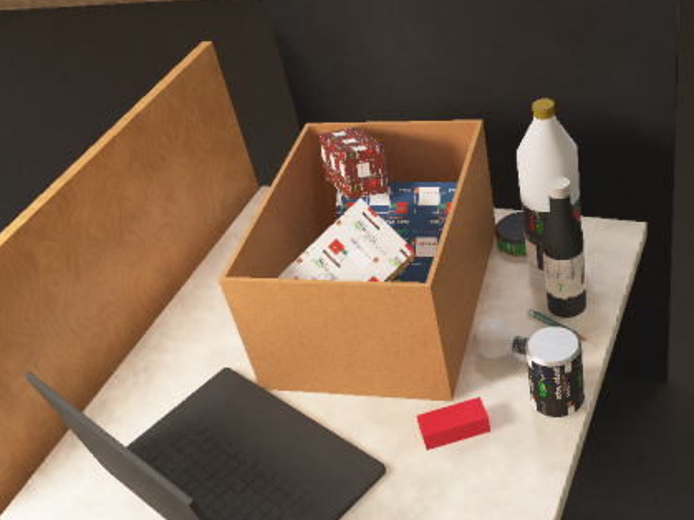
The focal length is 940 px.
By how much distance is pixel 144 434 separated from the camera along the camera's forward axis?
138.9 cm

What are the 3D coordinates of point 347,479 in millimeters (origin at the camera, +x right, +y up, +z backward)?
(0, -294, -1245)

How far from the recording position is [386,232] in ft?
4.530

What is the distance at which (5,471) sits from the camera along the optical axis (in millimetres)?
1366

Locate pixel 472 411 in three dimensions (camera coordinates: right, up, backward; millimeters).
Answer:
(172, -208, -1266)

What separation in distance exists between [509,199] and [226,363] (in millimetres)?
720

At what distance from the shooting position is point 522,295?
1.471 meters

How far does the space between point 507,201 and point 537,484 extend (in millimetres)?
828

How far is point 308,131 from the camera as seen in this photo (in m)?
1.575

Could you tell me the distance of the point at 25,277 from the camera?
1364 millimetres

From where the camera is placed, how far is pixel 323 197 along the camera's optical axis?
1.645 m

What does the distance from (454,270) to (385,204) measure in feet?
0.725

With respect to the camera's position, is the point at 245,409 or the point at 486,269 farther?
the point at 486,269

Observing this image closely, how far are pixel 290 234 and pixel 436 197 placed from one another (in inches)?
9.48

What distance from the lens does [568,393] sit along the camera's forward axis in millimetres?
1232
